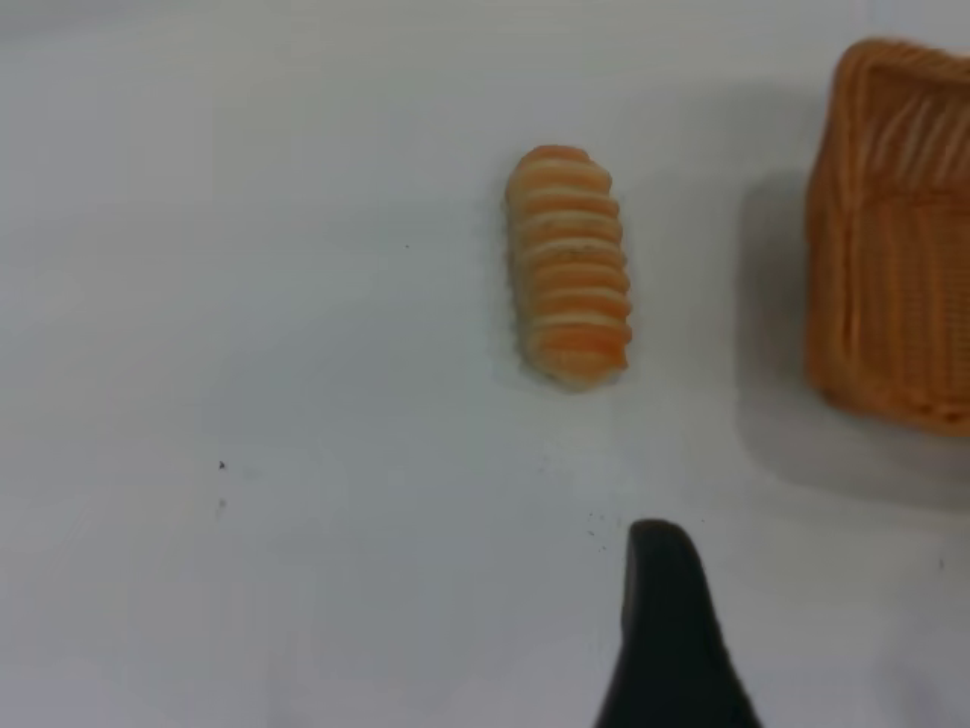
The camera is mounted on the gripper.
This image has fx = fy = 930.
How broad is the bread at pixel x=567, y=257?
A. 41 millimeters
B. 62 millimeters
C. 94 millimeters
B.
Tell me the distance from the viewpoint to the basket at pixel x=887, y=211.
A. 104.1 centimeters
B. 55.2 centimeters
B.
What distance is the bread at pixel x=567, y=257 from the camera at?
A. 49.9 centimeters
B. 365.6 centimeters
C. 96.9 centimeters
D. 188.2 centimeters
A.
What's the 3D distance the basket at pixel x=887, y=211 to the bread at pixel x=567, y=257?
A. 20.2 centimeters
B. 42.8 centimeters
A.
